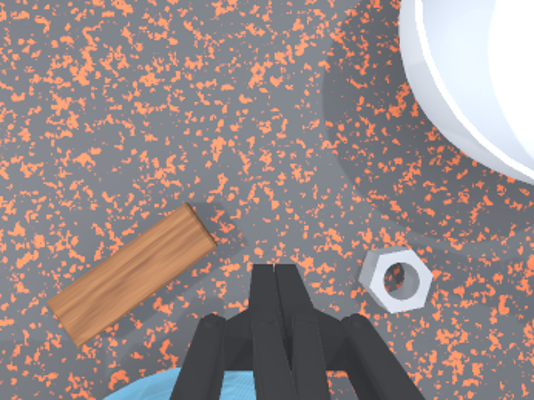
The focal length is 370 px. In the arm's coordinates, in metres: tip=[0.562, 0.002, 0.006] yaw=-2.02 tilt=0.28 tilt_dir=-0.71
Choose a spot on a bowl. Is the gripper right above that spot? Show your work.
Bowl: at (530, 25)
Going straight down, the gripper lands at: (255, 248)
Offset right in the picture ≈ 0.175 m
Offset up in the picture ≈ 0.137 m
Picture right, in the arm's axes = (cos(yaw), sin(yaw)) = (cos(-2.02), sin(-2.02)) = (-0.434, -0.901)
Picture up, in the arm's axes = (-sin(yaw), cos(yaw)) = (0.901, -0.434)
Move = offset right × picture right + offset up × picture up = 0.175 × (-0.434, -0.901) + 0.137 × (0.901, -0.434) = (0.047, -0.217) m
Goal = tip + move = (0.562, 0.002) + (0.047, -0.217) = (0.609, -0.215) m
Length of the move = √(0.047² + (-0.217)²) = 0.222 m
Lined up (within 0.02 m)? 0.222 ≥ 0.02, so no
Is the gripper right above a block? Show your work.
Block: at (131, 275)
Going straight down, the gripper lands at: (255, 248)
Offset right in the picture ≈ -0.067 m
Offset up in the picture ≈ -0.010 m
Picture right, in the arm's axes = (cos(yaw), sin(yaw)) = (cos(-2.02), sin(-2.02)) = (-0.434, -0.901)
Picture up, in the arm's axes = (-sin(yaw), cos(yaw)) = (0.901, -0.434)
Move = offset right × picture right + offset up × picture up = -0.067 × (-0.434, -0.901) + (-0.010) × (0.901, -0.434) = (0.020, 0.065) m
Goal = tip + move = (0.562, 0.002) + (0.020, 0.065) = (0.582, 0.067) m
Length of the move = √(0.020² + 0.065²) = 0.068 m
Lined up (within 0.02 m)? 0.068 ≥ 0.02, so no
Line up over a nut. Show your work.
Nut: at (411, 281)
Going straight down, the gripper lands at: (255, 248)
Offset right in the picture ≈ 0.089 m
Offset up in the picture ≈ -0.018 m
Picture right, in the arm's axes = (cos(yaw), sin(yaw)) = (cos(-2.02), sin(-2.02)) = (-0.434, -0.901)
Picture up, in the arm's axes = (-sin(yaw), cos(yaw)) = (0.901, -0.434)
Move = offset right × picture right + offset up × picture up = 0.089 × (-0.434, -0.901) + (-0.018) × (0.901, -0.434) = (-0.055, -0.072) m
Goal = tip + move = (0.562, 0.002) + (-0.055, -0.072) = (0.507, -0.070) m
Length of the move = √((-0.055)² + (-0.072)²) = 0.091 m
Lined up before the move (within 0.02 m)? 0.091 ≥ 0.02, so no
